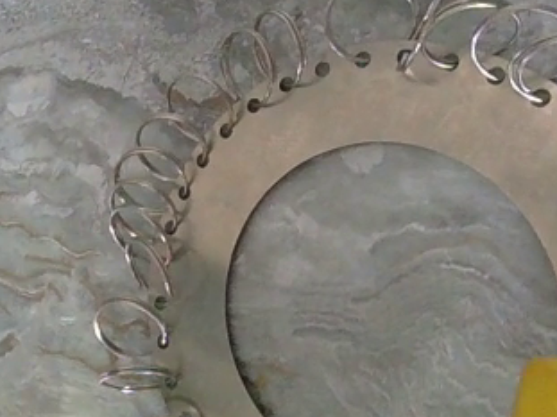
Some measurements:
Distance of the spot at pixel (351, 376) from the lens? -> 0.190 meters from the camera.
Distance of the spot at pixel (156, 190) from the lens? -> 0.206 meters from the camera.
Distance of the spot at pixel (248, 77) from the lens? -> 0.205 meters from the camera.
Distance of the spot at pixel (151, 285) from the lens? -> 0.216 meters from the camera.
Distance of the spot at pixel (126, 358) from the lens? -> 0.220 meters from the camera.
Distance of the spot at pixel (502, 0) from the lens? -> 0.163 meters from the camera.
